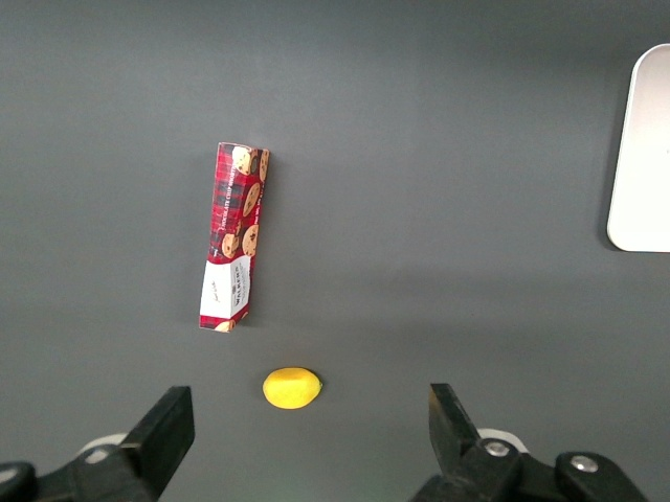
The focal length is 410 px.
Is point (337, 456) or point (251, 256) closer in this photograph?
point (251, 256)

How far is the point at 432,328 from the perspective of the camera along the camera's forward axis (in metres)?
0.587

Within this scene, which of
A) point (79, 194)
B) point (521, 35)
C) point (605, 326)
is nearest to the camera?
point (521, 35)

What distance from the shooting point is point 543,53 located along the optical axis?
1.679 ft

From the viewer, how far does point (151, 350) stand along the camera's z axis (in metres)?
0.585

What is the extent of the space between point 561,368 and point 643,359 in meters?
0.122

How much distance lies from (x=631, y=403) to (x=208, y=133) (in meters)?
0.731

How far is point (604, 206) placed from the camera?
55.2cm

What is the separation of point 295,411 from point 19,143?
0.525m

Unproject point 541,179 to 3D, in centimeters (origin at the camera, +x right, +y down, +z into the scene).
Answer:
(27.4, -10.4, 54.4)

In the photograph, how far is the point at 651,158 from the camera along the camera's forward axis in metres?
0.537

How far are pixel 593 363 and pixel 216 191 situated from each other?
23.06 inches

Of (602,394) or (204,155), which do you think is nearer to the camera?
(204,155)

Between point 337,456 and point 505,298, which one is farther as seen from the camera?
point 337,456

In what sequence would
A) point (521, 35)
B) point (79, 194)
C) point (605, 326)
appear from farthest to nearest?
point (605, 326) > point (79, 194) > point (521, 35)

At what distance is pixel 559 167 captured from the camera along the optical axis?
541 mm

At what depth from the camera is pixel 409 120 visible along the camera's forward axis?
52.7 cm

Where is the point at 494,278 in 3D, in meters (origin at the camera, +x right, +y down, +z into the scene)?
(0.221, 0.031, 0.572)

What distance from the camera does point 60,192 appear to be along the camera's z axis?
1.769 ft

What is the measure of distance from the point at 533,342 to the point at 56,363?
69.8 centimetres

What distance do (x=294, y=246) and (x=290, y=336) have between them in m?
0.132

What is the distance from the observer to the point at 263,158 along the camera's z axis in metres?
0.506

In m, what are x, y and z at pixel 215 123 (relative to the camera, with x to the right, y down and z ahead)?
(-0.159, -0.172, 0.524)
